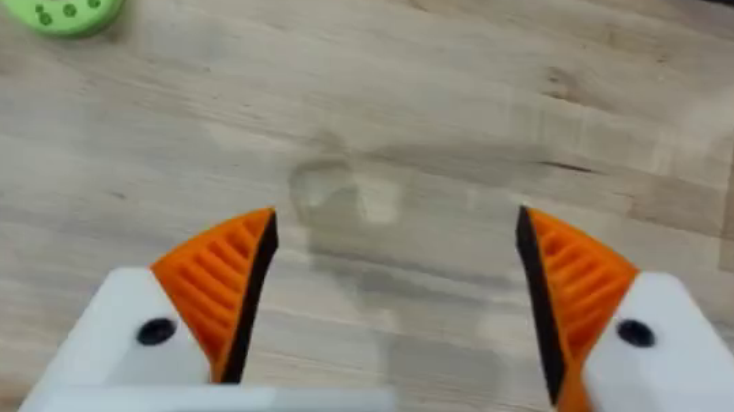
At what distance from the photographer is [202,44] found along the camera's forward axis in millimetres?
420

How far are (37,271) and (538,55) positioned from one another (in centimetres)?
46.6

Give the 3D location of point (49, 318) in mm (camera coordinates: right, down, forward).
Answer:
(-264, 94, 429)

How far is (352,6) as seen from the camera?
42.5 centimetres

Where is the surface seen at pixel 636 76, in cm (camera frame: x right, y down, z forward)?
(24.8, -11.9, 44.4)

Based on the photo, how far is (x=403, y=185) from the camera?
0.439 meters

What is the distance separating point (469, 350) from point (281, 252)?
0.628 ft

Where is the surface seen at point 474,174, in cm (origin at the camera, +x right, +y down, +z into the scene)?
(9.7, -2.8, 44.2)

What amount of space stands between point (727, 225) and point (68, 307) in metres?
0.597

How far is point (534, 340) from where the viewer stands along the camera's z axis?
1.496 ft

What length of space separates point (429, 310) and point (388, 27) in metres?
0.253

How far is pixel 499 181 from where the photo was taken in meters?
0.444

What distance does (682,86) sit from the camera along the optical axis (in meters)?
0.447

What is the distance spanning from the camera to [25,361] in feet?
1.412

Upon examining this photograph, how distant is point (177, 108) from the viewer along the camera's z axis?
1.386 feet

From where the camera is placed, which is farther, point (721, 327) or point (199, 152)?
point (721, 327)

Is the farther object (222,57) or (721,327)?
(721,327)

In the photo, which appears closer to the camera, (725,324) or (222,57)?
(222,57)

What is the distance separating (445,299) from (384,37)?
239 millimetres

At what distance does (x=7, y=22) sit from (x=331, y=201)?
0.971ft

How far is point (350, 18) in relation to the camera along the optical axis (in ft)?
1.396
